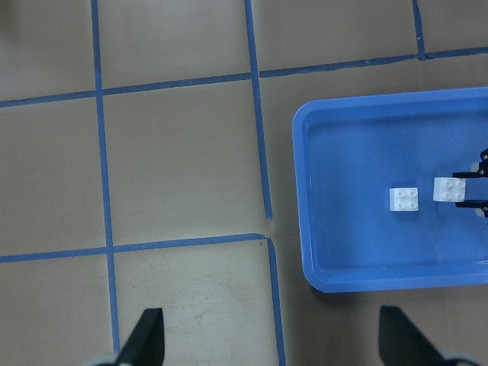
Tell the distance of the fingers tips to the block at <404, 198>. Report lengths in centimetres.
39 centimetres
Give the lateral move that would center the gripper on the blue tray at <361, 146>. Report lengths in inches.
right: 6 inches
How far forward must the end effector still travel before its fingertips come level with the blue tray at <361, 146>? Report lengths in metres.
0.36 metres
